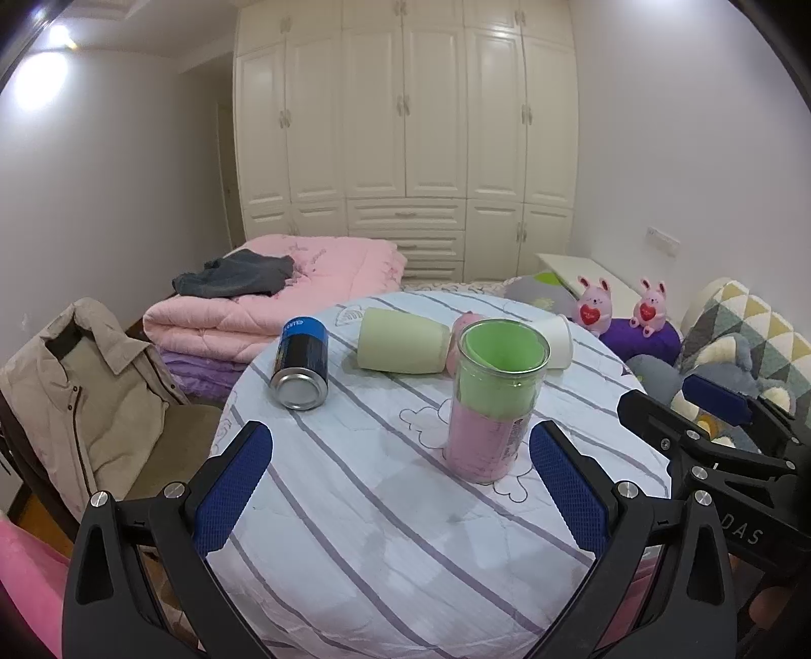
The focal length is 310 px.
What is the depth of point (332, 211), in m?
1.971
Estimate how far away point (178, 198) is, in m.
2.285
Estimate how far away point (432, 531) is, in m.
0.210
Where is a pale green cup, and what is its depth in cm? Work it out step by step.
Pixel: (400, 340)
Opposite edges: (359, 336), (447, 350)
Apparent size = √((447 - 359)² + (350 - 336)²) = 89 px
Physical size ≈ 10.4 cm
Distance from the camera = focal length × physical size / apparent size = 310 × 10.4 / 89 = 36.2 cm
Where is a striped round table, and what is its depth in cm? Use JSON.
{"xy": [355, 507], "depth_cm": 23.0}
